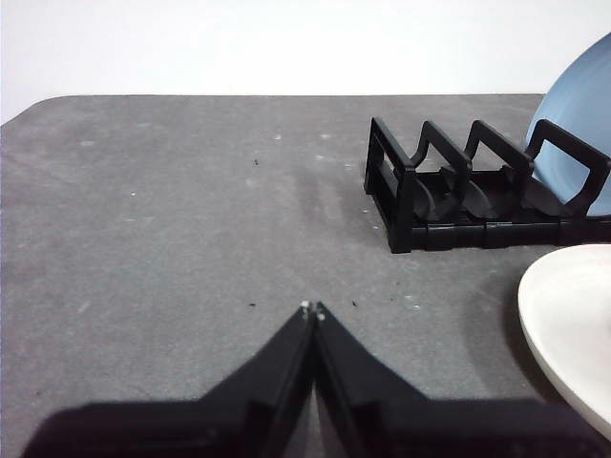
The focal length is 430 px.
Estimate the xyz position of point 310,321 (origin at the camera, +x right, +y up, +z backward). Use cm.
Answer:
(-0.1, -2.4, -11.5)

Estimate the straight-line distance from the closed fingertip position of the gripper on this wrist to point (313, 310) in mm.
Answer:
12

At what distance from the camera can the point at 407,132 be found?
2.012 ft

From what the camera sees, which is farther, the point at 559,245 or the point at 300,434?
the point at 559,245

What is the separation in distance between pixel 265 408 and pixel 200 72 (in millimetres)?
736

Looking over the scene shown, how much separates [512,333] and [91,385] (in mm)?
263

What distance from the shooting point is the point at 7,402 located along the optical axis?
0.772ft

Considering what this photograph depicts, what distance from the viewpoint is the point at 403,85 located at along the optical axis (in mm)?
768

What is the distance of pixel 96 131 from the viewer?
57.6 cm

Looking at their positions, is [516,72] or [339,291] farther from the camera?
[516,72]

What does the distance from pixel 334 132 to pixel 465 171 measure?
29.0 cm

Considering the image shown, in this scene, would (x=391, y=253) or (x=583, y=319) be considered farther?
(x=391, y=253)

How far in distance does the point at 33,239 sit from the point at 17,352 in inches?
5.10

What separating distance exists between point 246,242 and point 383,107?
430mm

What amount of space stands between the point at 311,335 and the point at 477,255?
29.3cm

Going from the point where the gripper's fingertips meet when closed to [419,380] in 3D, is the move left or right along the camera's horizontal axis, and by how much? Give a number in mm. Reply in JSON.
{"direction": "right", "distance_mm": 63}

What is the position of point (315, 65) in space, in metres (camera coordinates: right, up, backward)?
(0.005, 0.278, -0.734)

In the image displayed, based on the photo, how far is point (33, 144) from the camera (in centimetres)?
53.2

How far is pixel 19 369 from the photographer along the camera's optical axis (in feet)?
0.832

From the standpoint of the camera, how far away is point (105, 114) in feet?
2.079

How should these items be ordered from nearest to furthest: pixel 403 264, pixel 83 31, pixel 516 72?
pixel 403 264 < pixel 83 31 < pixel 516 72

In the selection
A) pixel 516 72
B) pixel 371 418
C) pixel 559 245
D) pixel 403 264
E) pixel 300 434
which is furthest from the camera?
pixel 516 72

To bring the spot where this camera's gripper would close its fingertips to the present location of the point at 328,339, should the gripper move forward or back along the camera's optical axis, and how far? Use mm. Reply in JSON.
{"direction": "back", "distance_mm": 29}

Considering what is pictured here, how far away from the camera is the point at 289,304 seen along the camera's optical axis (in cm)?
30.8

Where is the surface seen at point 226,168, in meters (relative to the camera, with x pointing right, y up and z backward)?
(-0.098, 0.070, -0.493)

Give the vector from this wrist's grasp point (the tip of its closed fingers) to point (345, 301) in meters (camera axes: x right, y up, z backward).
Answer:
(0.023, -0.025, -0.180)

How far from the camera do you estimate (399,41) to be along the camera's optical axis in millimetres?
727
